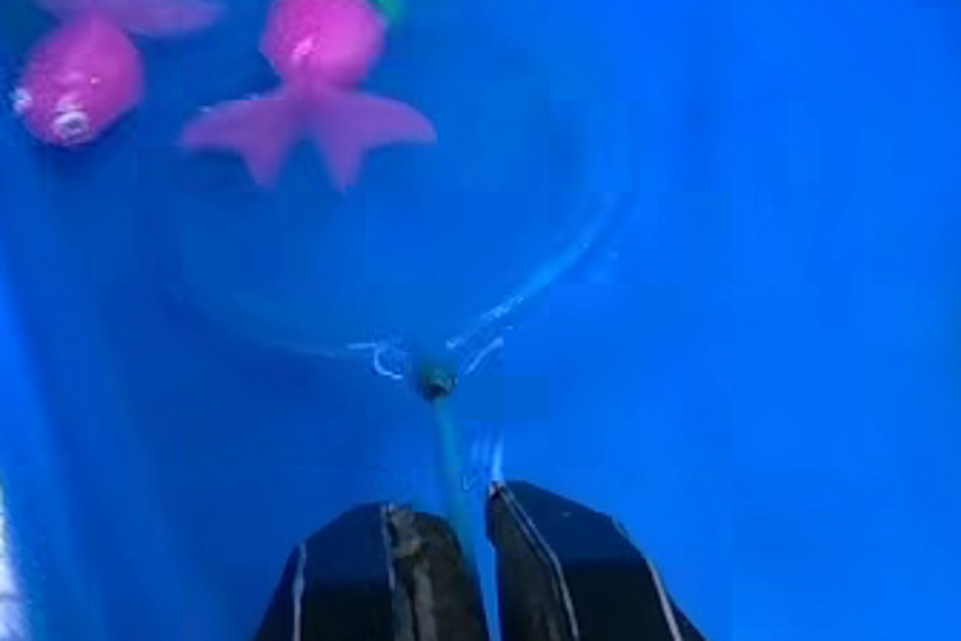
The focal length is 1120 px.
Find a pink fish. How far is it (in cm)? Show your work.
Location: (324, 32)
Opposite edges: (201, 147), (382, 51)
Span in the image = sqrt((382 - 201)**2 + (147 - 51)**2) = 205 px
Real span ~ 3.2 cm
Distance = focal length * real span / span in the image = 1120 * 3.2 / 205 = 17.5 cm
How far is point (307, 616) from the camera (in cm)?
7.2
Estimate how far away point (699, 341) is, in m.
0.162
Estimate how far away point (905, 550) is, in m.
0.151
